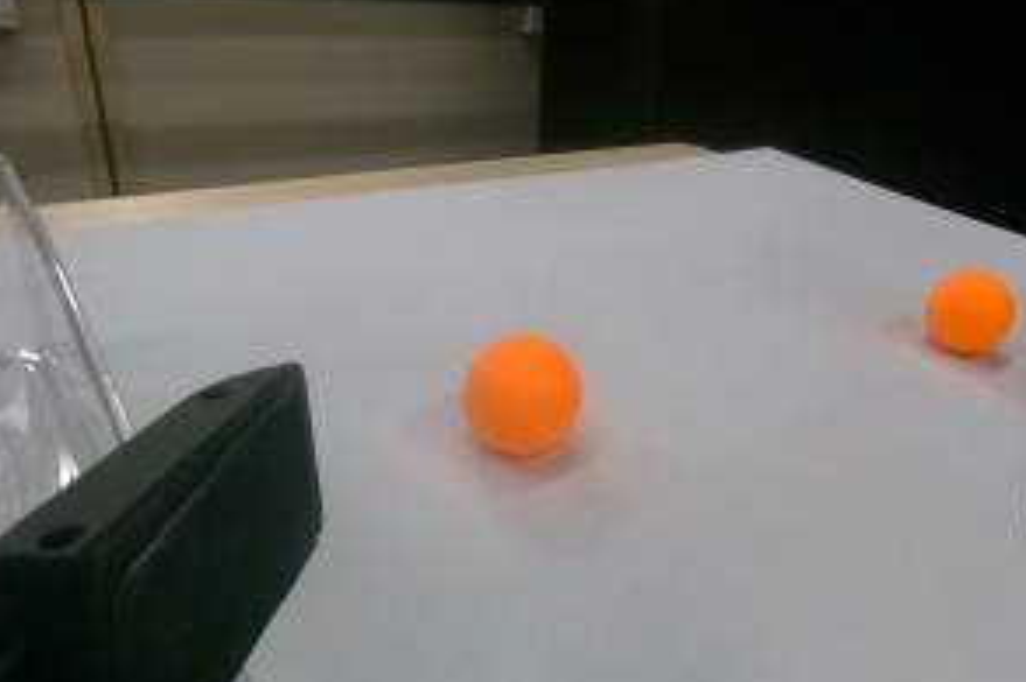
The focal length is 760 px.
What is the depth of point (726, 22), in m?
1.21
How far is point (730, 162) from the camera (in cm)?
62.4
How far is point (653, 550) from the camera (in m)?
0.23
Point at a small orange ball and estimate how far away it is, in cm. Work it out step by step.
Pixel: (968, 306)
Edge pixels: (938, 342), (1000, 280)
Size in the image = sqrt((1000 - 938)^2 + (342 - 280)^2) = 88 px
Actual size ≈ 4.0 cm
Depth = focal length * actual size / size in the image = 760 * 4.0 / 88 = 34.5 cm
